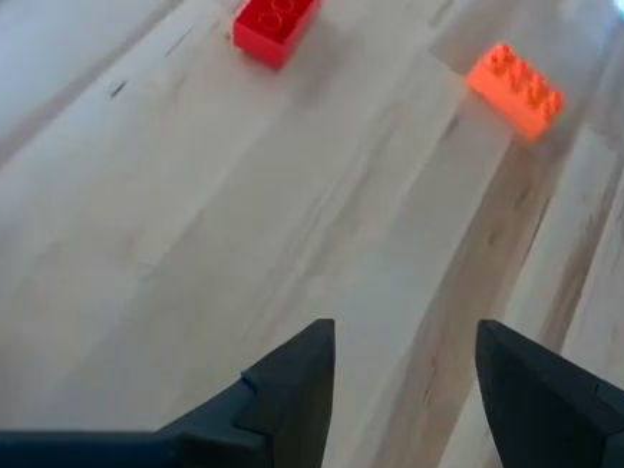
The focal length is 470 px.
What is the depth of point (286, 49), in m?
0.272
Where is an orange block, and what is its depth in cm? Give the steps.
Position in the image: (502, 78)
Edges: (480, 58), (551, 121)
Apparent size = √((551 − 480)² + (121 − 58)²) = 95 px
Physical size ≈ 6.4 cm
Distance from the camera = focal length × physical size ÷ apparent size = 470 × 6.4 ÷ 95 = 31.7 cm
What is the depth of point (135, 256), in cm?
23.3
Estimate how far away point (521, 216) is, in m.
0.309
